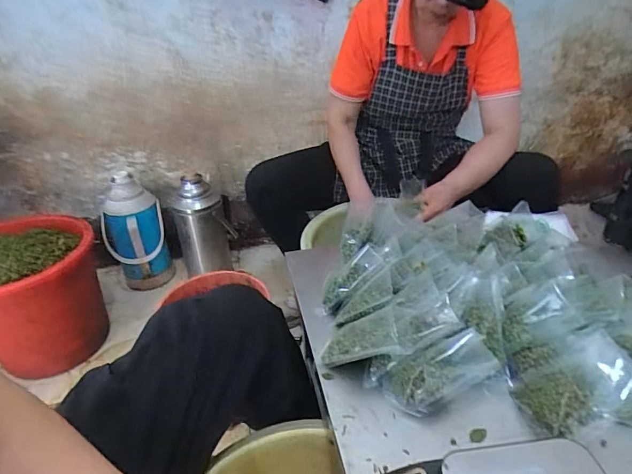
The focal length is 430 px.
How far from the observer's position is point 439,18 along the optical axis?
92.9 cm

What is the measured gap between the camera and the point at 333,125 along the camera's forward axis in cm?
131.0

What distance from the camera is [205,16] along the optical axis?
107.1 cm

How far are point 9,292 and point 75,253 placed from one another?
0.159 metres

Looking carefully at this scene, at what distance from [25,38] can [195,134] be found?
47.2cm

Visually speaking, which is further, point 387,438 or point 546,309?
point 546,309

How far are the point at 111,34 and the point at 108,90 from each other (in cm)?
15.2

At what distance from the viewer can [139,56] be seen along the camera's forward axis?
3.625 ft

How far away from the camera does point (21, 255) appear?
973 mm

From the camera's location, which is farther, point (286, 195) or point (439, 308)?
point (286, 195)

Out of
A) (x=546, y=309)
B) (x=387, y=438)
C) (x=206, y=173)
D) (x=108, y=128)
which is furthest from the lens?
(x=206, y=173)

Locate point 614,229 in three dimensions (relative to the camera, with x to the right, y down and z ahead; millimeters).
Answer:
(541, -13, 776)

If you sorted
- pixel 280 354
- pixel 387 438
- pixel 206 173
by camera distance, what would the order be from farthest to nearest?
pixel 206 173 > pixel 280 354 > pixel 387 438

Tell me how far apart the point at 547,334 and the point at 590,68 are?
1.618 m

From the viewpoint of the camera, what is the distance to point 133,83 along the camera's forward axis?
45.36 inches

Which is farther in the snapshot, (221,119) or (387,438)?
(221,119)

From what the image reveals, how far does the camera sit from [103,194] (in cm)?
129.2

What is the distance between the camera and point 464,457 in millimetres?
402

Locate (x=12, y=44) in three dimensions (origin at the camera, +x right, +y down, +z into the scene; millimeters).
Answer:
(-780, -494, 1099)

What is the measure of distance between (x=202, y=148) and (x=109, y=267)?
487 millimetres

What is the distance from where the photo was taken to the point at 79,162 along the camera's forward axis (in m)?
1.254

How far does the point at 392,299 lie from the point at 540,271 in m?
0.220

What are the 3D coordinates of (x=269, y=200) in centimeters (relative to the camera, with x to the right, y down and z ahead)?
(-12.5, -9.9, 115.3)
